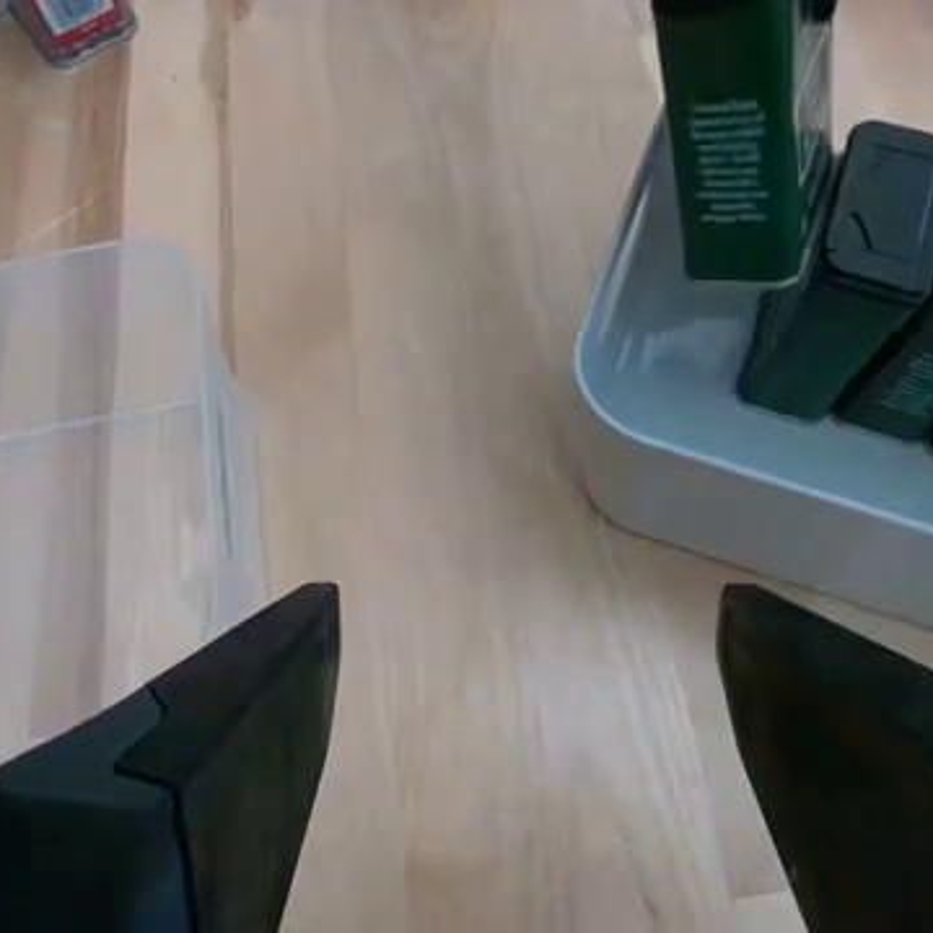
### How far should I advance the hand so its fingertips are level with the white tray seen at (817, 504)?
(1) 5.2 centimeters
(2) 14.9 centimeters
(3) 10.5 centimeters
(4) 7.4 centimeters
3

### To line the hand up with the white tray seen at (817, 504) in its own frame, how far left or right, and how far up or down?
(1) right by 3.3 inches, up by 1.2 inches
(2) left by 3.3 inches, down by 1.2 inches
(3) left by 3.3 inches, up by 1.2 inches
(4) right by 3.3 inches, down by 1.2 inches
4

